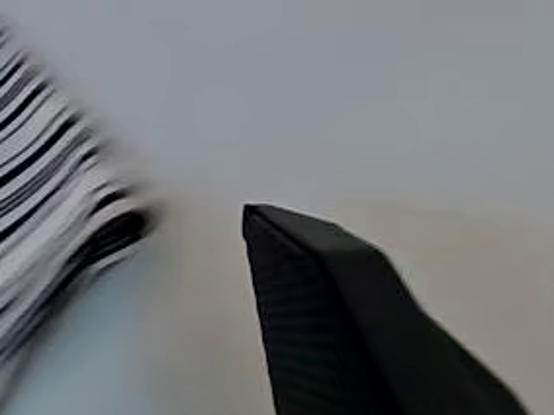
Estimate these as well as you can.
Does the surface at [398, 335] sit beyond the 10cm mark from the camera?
no

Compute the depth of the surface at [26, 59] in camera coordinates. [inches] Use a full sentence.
The surface at [26, 59] is at a depth of 7.3in.

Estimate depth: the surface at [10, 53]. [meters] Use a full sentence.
The surface at [10, 53] is at a depth of 0.187m.

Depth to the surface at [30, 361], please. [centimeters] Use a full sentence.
In this image, the depth of the surface at [30, 361] is roughly 12.9cm.

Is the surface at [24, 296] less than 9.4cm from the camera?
no

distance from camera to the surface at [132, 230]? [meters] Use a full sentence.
From where the picture was taken, the surface at [132, 230] is about 0.144m away.

